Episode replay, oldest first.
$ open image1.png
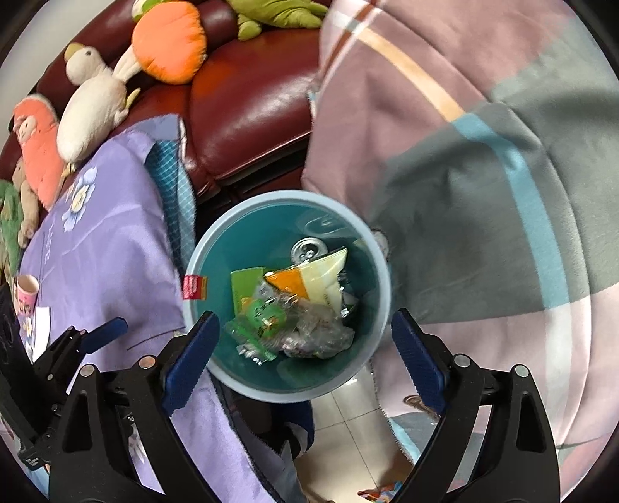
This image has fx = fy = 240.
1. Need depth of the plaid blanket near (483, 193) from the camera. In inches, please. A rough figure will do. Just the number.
4
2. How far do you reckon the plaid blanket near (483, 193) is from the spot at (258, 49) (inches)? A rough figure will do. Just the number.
24
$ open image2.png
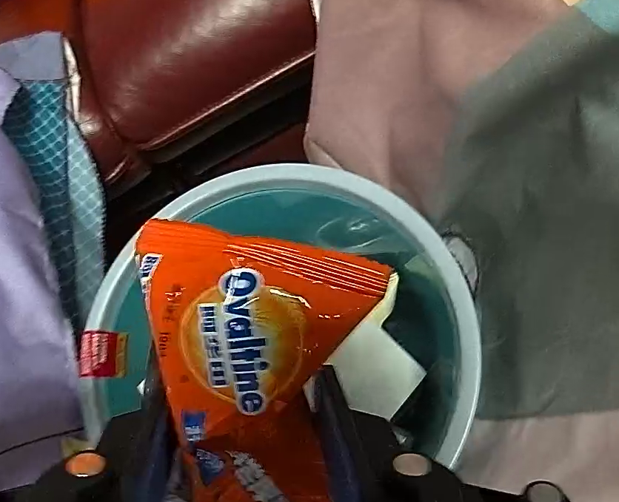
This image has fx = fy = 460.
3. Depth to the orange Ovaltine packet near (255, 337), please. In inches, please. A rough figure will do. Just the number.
4
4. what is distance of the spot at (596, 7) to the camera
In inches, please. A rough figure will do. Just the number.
4
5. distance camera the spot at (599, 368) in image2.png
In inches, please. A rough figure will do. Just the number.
5
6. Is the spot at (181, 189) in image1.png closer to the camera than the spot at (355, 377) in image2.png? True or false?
false
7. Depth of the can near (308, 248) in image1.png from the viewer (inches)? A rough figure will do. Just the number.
14
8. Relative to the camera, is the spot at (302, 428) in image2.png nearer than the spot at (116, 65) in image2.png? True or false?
true
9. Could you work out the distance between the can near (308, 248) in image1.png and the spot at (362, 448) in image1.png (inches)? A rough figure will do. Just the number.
24
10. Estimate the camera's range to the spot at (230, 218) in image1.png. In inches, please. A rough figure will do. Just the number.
11
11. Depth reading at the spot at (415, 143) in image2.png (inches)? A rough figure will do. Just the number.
9
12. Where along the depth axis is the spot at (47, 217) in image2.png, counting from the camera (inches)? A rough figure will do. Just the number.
13
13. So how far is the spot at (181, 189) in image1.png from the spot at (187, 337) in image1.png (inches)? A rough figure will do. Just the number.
15
